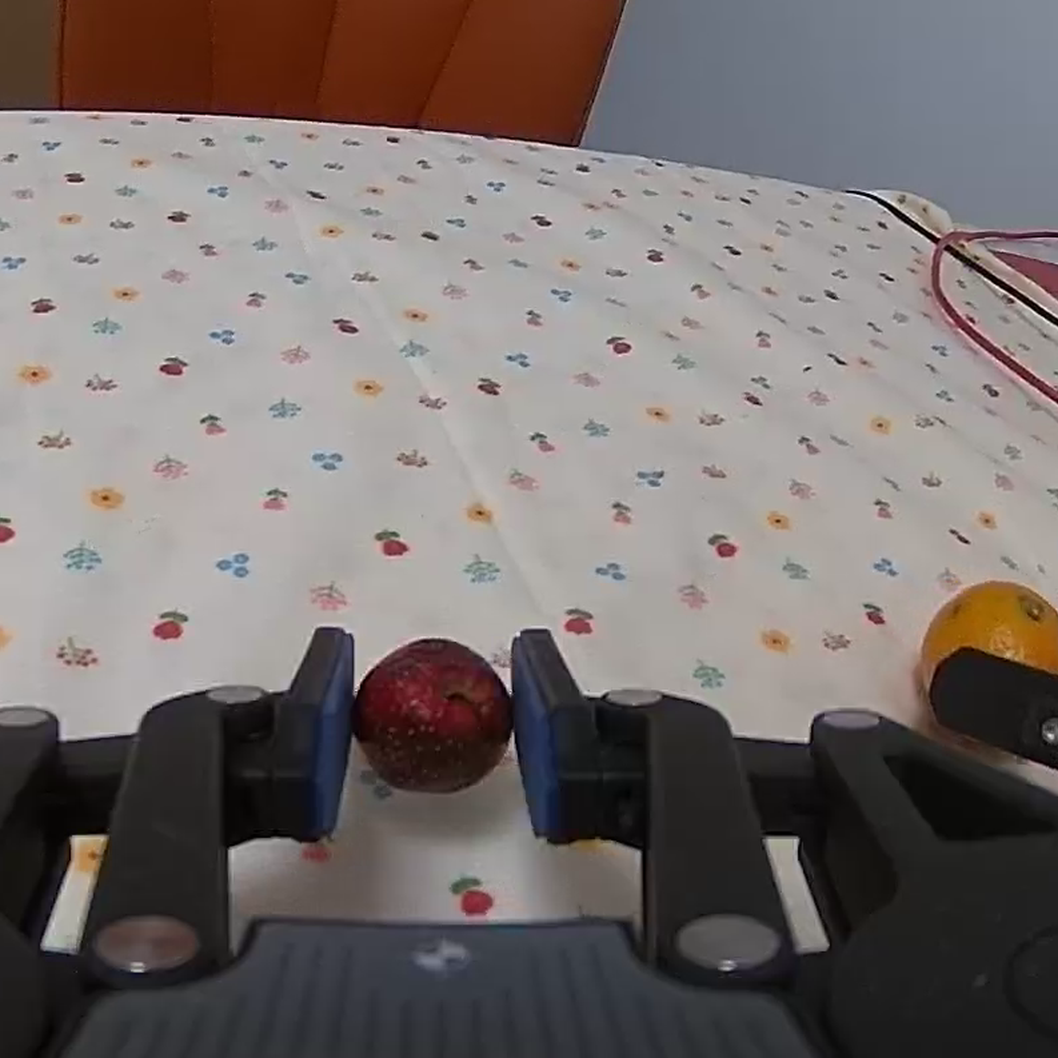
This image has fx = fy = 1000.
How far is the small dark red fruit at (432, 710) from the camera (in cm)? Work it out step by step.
Actual size ≈ 2.3 cm
Edge pixels: (432, 639), (432, 793)
Apparent size = 793 - 639 = 154 px
Depth = focal length * actual size / apparent size = 1000 * 2.3 / 154 = 14.9 cm
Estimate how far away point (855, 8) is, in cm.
125.0
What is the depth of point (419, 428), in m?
0.267
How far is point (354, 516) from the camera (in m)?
0.234
